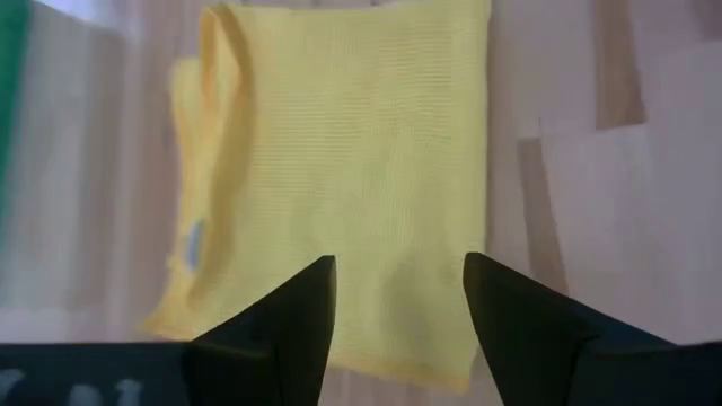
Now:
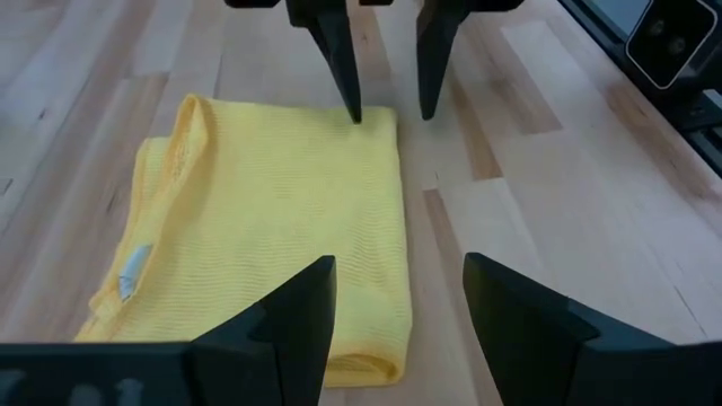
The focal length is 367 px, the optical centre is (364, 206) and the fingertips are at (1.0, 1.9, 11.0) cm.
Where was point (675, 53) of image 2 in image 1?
out of view
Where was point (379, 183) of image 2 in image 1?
[453, 114]
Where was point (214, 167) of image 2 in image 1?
[254, 105]
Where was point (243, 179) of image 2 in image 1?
[287, 123]
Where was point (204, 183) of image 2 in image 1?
[246, 127]
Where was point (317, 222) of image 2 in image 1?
[374, 169]
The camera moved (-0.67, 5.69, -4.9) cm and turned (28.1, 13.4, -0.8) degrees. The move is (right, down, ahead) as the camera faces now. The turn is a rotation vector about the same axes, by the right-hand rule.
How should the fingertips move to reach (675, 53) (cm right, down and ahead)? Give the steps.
Same point in image 1: out of view, so can't triangulate
Depth: about 18.8 cm
Right of the camera: about 16.2 cm
Down from the camera: about -8.0 cm
Offset = (right, down, depth) - fingertips = (16.2, -8.0, 18.8) - (1.0, 1.9, 11.0) = (15.2, -9.9, 7.8) cm
Would the fingertips close on that exact spot? no
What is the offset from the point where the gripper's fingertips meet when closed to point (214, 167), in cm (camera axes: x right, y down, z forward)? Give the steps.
Same point in image 1: (254, 105)
Lens distortion: small
Without the rotation = (254, 105) rotated by (-28.1, -13.4, 0.8) degrees = (153, 286)
Disparity in y = 286 - 167 = 119 px
Pixels from centre = 286 - 206 = 80 px
Depth = (focal length * move down - pixels from centre * move ahead) / disparity = (367 * 5.69 - 80 * (-4.9)) / 119 = (2088.23 - (-392)) / 119 = 2480.23 / 119 = 20.8 cm
Right of the camera = (x - centre x) * depth / focal length = (214 - 364) * 20.8 / 367 = -8.5 cm
Down from the camera = (y - centre y) * depth / focal length = (167 - 206) * 20.8 / 367 = -2.2 cm
Offset = (right, down, depth) - fingertips = (-8.5, -2.2, 20.8) - (1.0, 1.9, 11.0) = (-9.5, -4.1, 9.8) cm
Would the fingertips close on that exact spot? no
